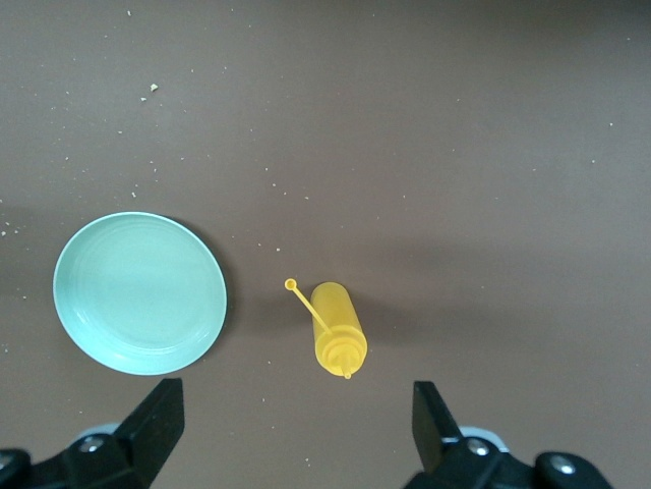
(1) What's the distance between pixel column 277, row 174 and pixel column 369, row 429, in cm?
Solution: It's about 35.8 cm.
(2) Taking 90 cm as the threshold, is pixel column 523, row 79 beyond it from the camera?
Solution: No.
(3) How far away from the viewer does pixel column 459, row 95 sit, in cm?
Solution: 45.0 cm.
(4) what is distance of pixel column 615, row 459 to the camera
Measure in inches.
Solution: I'd say 22.0 in.
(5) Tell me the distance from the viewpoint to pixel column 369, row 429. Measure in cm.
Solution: Roughly 53.1 cm.
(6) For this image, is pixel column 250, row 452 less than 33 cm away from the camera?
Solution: No.
